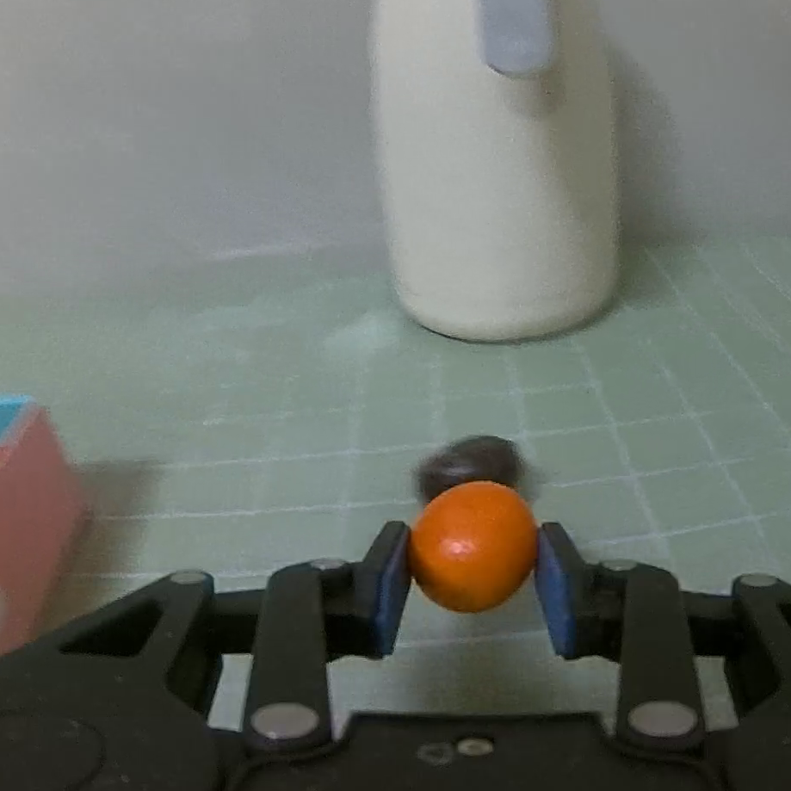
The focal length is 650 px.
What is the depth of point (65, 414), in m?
0.311
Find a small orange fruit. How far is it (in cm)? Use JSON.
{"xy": [475, 537], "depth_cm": 13.0}
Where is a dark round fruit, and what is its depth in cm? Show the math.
Position in the image: (480, 455)
Edge pixels: (417, 475), (519, 457)
Size in pixels = sqrt((519 - 417)^2 + (475 - 457)^2) = 104 px
True size ≈ 3.5 cm
Distance from the camera = focal length * true size / size in pixels = 650 * 3.5 / 104 = 21.9 cm
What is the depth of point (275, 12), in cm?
36.6
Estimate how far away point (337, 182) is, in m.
0.426
